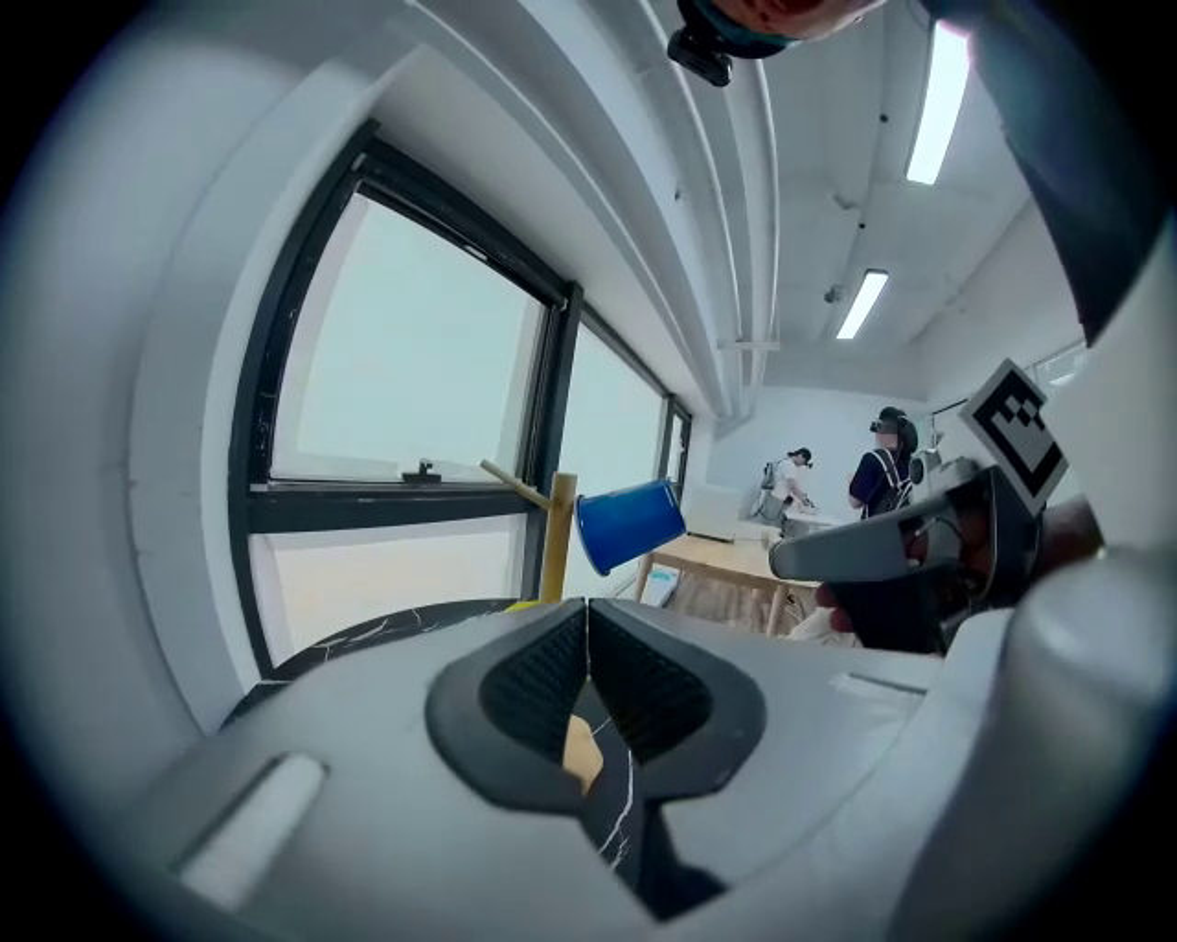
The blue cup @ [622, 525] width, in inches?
2
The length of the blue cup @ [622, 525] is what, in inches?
3
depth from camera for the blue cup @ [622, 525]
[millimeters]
203
